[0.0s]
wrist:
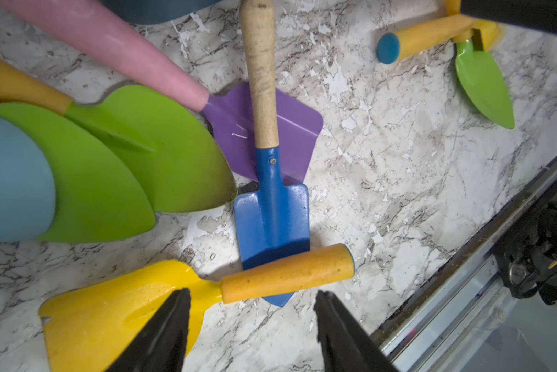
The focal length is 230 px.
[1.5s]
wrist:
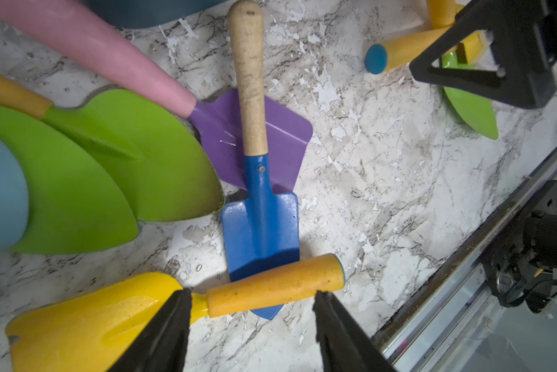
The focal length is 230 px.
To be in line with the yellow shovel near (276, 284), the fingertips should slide 0.7 inches to the right.
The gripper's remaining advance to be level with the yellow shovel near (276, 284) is 1.9 inches.
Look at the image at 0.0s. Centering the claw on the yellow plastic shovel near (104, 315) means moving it 3.6 inches to the left and 2.0 inches down.
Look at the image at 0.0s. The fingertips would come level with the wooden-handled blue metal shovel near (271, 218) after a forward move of 3.2 inches.
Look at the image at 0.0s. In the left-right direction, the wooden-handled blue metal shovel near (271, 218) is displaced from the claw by 0.6 inches to the right.
